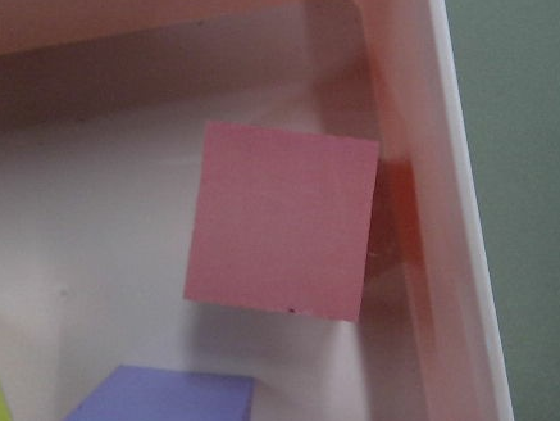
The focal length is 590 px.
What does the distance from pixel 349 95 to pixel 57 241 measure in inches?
5.74

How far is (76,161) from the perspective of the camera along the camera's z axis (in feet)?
0.88

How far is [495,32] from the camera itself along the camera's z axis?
257 mm

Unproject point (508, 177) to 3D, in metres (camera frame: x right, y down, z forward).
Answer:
(0.101, -0.014, 0.259)

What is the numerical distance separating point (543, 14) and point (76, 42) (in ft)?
0.69

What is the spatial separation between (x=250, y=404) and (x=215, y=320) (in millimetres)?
39

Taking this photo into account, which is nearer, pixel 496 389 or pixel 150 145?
pixel 496 389

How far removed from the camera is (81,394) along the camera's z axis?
272 millimetres

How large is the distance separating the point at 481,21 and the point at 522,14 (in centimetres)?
1.8

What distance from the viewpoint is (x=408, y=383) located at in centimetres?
26.2

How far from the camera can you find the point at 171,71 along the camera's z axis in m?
0.27

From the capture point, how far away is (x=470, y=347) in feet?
0.58

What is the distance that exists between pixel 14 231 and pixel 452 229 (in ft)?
0.64

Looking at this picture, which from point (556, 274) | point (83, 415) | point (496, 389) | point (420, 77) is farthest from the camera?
point (556, 274)

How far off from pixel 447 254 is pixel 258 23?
138mm

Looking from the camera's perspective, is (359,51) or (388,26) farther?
(359,51)

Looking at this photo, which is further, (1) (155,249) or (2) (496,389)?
(1) (155,249)

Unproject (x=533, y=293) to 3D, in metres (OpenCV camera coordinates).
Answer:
(0.112, 0.036, 0.259)

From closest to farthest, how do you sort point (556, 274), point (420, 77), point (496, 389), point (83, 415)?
point (496, 389) → point (420, 77) → point (83, 415) → point (556, 274)

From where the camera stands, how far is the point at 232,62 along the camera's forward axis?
263mm

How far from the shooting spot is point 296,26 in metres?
0.26

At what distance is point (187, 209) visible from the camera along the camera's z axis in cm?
26.6

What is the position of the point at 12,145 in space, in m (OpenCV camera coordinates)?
(-0.120, -0.029, 0.270)
